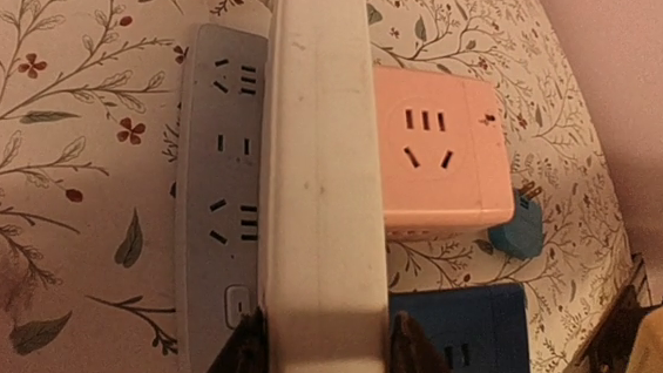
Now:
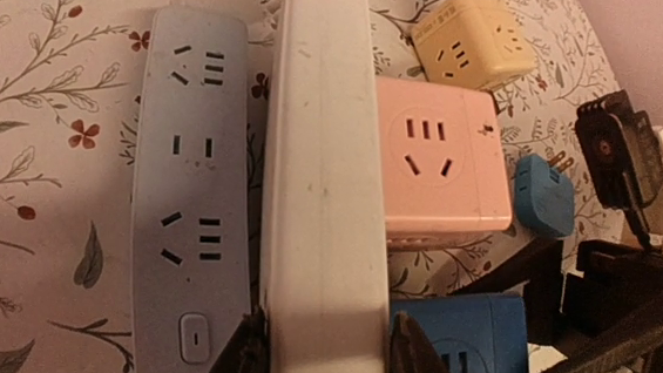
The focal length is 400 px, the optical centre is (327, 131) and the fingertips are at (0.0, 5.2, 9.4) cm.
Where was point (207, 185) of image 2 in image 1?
[246, 178]
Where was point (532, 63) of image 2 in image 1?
[514, 102]
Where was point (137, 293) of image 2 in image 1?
[187, 267]
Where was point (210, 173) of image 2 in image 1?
[249, 167]
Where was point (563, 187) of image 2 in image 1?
[533, 213]
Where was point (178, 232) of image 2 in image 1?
[224, 217]
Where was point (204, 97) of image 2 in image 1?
[241, 104]
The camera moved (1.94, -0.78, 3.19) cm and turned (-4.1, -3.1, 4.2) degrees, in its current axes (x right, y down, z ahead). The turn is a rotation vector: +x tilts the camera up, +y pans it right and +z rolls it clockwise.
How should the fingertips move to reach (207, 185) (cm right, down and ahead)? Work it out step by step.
Match in image 1: (246, 178)
Lens distortion: small
Without the rotation = (246, 178) rotated by (4.1, 3.1, -4.2) degrees = (271, 154)
Shift in x = 271 - 207 = 64 px
Pixels from centre = 271 - 327 = -56 px
Depth = (focal length × move right - pixels from centre × move ahead) / shift = (400 × 1.94 - (-56) × 3.19) / 64 = (776 - (-178.64)) / 64 = 954.64 / 64 = 14.9 cm
Right of the camera ≈ -4.7 cm
Down from the camera ≈ 2.1 cm
Offset = (right, down, depth) - fingertips = (-4.7, 2.1, 14.9) - (0.0, 5.2, 9.4) = (-4.7, -3.1, 5.5) cm
Is that point where the fingertips would close? no
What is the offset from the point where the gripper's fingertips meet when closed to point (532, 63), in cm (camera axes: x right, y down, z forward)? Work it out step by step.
Match in image 1: (514, 102)
Lens distortion: too large to triangulate
Estimated depth ≈ 23.6 cm
Right of the camera ≈ 13.3 cm
Down from the camera ≈ -4.4 cm
Offset = (right, down, depth) - fingertips = (13.3, -4.4, 23.6) - (0.0, 5.2, 9.4) = (13.3, -9.6, 14.2) cm
Is that point where the fingertips would close? no
